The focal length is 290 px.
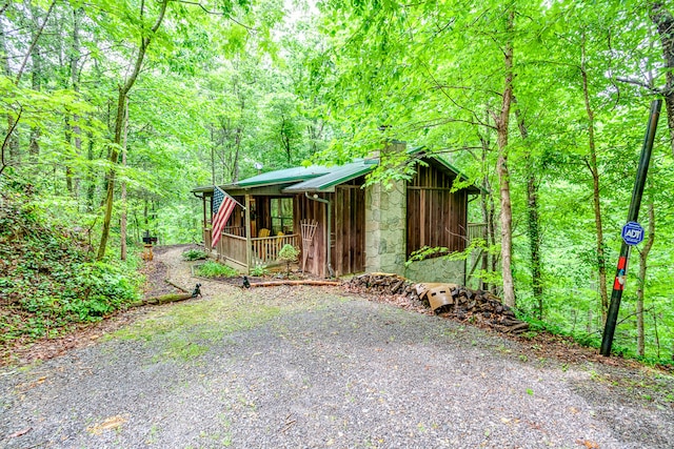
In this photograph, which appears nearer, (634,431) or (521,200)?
(634,431)

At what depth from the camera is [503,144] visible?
4.84 m

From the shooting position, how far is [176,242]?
1930 cm

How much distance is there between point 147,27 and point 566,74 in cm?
624

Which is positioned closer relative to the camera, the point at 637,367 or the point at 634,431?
the point at 634,431

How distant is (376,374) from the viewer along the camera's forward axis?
10.2ft

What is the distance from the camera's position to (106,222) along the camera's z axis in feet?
19.6

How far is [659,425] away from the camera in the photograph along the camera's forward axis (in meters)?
2.34

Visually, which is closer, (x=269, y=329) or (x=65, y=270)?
(x=269, y=329)

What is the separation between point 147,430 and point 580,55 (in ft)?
21.9

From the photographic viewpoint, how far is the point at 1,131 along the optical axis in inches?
300

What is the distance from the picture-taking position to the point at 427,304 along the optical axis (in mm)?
5414

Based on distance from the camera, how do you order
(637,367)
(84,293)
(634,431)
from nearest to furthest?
(634,431) → (637,367) → (84,293)

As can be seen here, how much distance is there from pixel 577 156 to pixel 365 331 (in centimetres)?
451

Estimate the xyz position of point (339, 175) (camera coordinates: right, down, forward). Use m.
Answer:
(0.07, -1.34, 7.73)

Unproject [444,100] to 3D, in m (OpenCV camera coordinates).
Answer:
(2.09, -2.40, 5.53)

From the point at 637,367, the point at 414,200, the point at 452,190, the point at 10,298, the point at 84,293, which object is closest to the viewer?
the point at 637,367

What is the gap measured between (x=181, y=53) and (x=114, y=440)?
8.01 meters

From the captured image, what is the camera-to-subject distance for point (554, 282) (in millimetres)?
7543

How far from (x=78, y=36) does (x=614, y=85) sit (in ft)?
39.6

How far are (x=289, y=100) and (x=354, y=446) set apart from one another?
17.2 metres

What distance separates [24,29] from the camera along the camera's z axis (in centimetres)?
689

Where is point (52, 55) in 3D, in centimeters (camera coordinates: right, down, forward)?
(-791, -471, 794)
